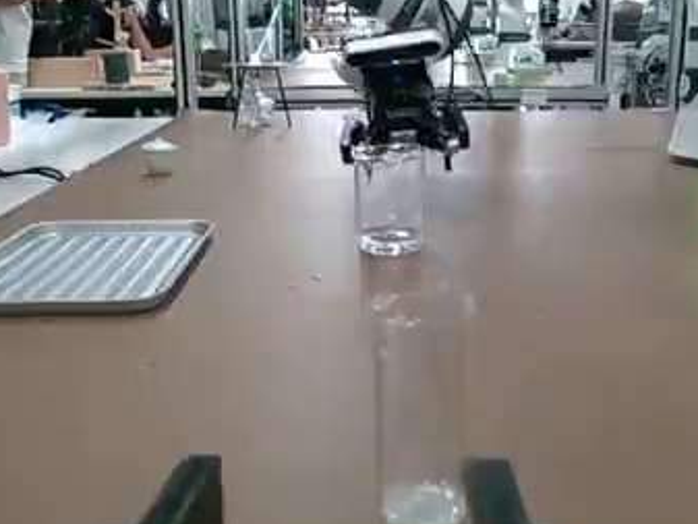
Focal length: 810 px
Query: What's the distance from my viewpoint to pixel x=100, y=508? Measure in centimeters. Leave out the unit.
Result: 39.5
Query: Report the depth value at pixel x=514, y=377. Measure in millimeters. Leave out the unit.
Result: 517
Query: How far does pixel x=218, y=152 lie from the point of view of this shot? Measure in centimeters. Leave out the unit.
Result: 137.1
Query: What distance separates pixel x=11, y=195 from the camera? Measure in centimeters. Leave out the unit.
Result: 109.8
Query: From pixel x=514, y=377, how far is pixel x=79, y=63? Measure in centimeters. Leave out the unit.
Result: 251.9
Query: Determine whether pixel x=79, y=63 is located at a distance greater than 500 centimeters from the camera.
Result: no
